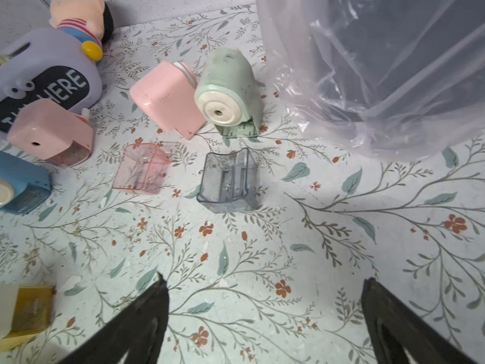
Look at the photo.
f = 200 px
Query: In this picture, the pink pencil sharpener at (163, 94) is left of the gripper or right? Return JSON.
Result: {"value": "left"}
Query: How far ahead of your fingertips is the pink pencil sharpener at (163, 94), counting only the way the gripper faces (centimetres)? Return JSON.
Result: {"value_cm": 19.5}
